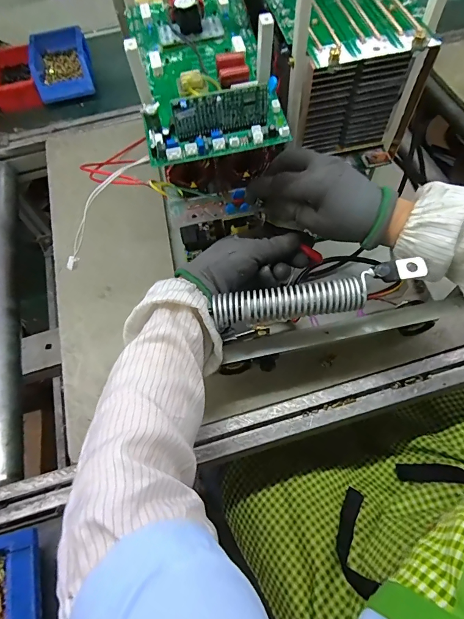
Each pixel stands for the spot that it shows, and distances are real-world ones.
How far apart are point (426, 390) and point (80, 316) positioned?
1.519ft

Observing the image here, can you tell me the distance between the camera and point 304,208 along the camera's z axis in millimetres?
365

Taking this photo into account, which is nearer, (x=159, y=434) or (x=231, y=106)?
(x=159, y=434)

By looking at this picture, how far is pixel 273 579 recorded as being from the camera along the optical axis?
472mm

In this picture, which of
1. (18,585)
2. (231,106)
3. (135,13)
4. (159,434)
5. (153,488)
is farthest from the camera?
(135,13)

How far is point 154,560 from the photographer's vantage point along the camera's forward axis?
0.621 ft

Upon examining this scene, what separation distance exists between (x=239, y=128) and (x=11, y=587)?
0.47 metres

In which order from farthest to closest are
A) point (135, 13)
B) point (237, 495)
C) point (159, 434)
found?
point (237, 495)
point (135, 13)
point (159, 434)

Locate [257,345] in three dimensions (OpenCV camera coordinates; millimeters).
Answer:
(28, 39, 393)

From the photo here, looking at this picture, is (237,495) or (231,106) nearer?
(231,106)

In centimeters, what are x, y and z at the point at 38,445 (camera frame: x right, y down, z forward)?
(-43.7, 30.9, 81.3)

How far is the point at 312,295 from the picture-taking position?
1.100 feet

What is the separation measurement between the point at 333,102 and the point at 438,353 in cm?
32.6

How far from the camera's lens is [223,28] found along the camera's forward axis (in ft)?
1.18

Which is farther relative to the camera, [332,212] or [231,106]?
[332,212]

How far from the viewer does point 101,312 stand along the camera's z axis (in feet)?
1.67

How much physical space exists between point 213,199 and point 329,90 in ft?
0.53

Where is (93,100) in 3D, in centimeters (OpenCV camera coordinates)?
(-28.0, -42.2, 72.6)

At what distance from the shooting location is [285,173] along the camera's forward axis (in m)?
0.36

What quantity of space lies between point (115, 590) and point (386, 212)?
36.1 cm

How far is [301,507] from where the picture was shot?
0.49 m

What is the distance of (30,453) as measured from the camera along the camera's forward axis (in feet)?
2.60

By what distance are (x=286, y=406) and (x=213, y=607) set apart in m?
0.27
